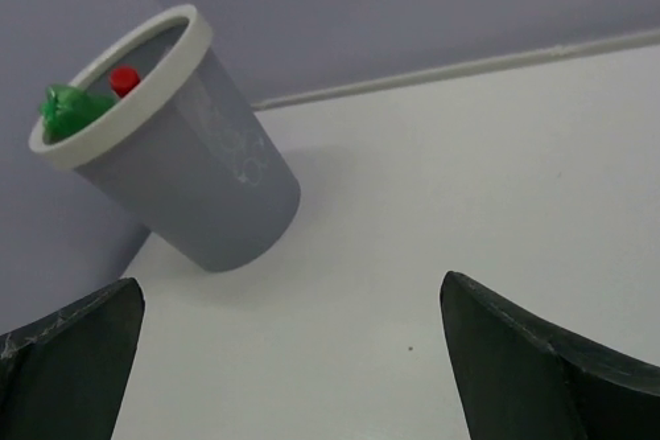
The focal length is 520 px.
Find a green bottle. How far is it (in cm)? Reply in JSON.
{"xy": [70, 110], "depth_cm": 56.6}
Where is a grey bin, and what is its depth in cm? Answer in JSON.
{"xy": [181, 151], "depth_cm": 57.1}
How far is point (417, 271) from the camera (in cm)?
54.2
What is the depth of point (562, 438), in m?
0.078
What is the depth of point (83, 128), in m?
0.575
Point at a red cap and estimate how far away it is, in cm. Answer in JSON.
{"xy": [126, 78], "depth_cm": 56.5}
